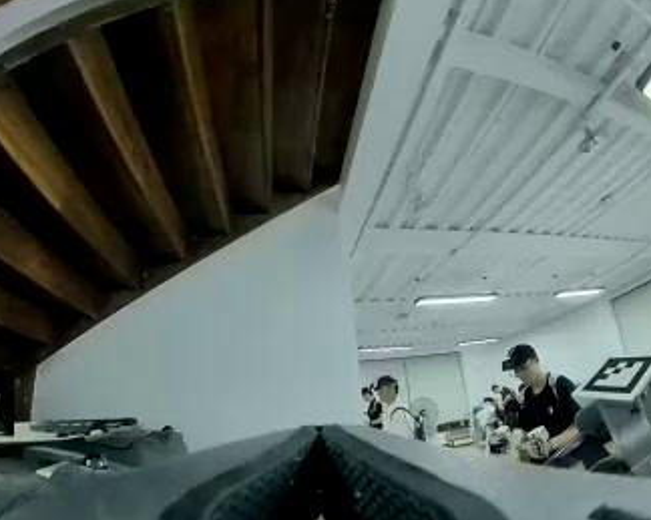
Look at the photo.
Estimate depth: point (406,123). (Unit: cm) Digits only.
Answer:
142.5
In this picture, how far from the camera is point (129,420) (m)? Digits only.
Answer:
1.009
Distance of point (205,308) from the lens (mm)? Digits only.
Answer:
1529
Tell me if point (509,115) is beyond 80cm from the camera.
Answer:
yes
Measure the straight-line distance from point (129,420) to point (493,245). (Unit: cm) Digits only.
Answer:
342.6
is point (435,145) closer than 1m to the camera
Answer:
no
